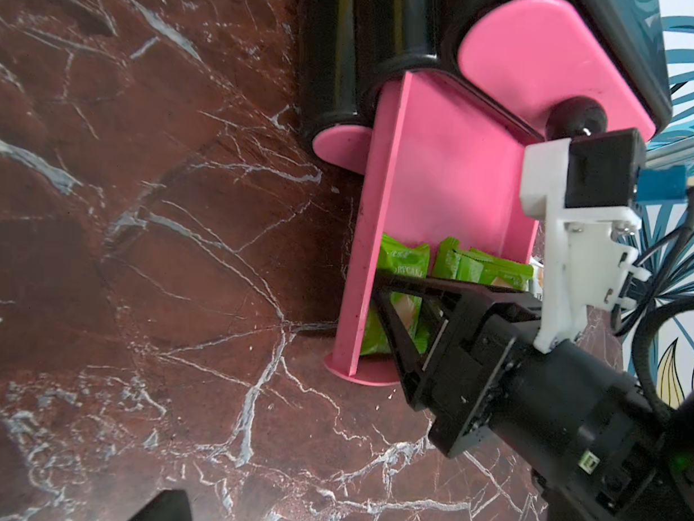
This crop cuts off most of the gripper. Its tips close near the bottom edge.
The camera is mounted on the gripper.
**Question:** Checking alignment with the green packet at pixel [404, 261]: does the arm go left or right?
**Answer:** Right.

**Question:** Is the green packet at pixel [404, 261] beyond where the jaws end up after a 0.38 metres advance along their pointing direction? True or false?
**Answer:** False.

